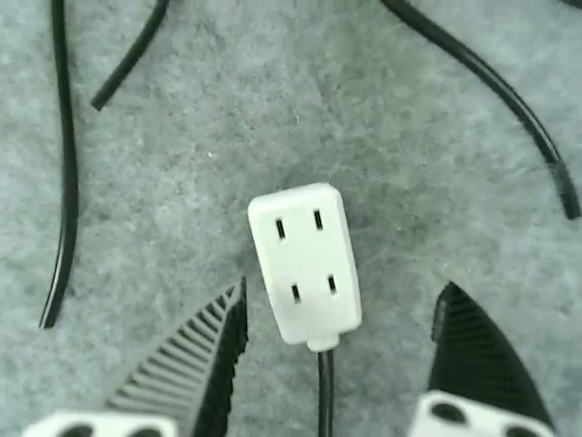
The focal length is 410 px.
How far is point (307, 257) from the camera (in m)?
0.121
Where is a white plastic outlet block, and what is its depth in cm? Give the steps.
Pixel: (305, 259)
Edge pixels: (290, 189), (328, 350)
Apparent size = √((328 − 290)² + (350 − 189)²) = 165 px
True size ≈ 5.3 cm
Distance = focal length × true size ÷ apparent size = 410 × 5.3 ÷ 165 = 13.2 cm
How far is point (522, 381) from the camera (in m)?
0.083
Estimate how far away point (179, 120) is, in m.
0.131
